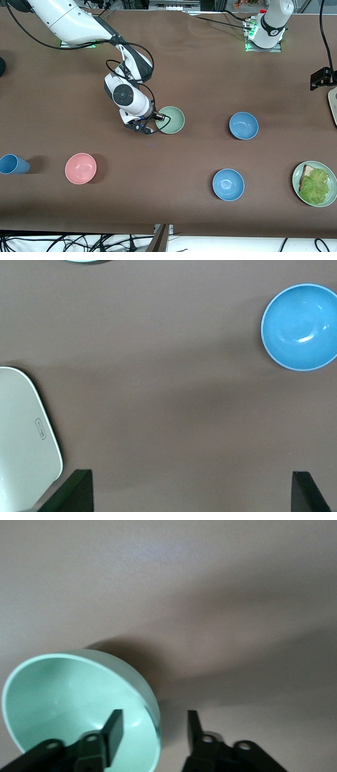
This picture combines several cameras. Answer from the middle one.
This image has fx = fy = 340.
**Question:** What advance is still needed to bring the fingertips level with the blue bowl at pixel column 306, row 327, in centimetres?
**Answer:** Close to 39.4 cm.

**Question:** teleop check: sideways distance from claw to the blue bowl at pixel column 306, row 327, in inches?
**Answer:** Roughly 6.2 in right.

